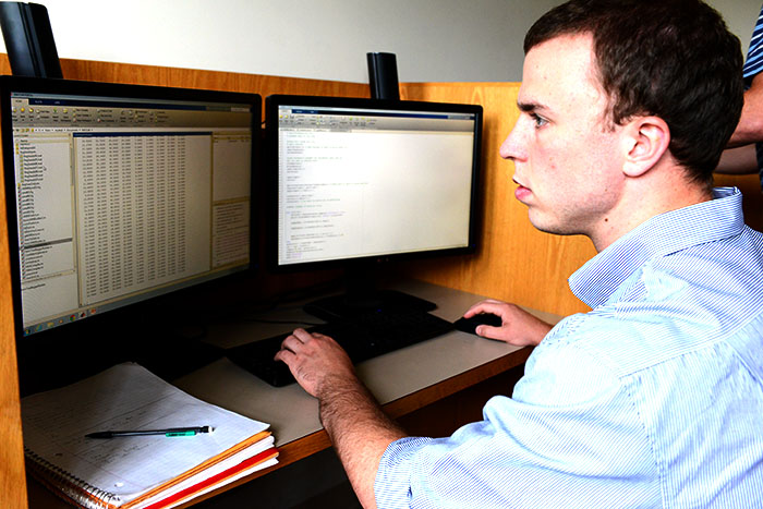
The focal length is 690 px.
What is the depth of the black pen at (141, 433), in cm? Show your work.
Opposite edges: (84, 436), (213, 430)
True size parallel to the image plane ≈ 16.6 cm
Size in pixels = √((213 - 84)² + (436 - 430)²) = 129 px
Distance = focal length · true size / size in pixels = 690 · 16.6 / 129 = 88.8 cm
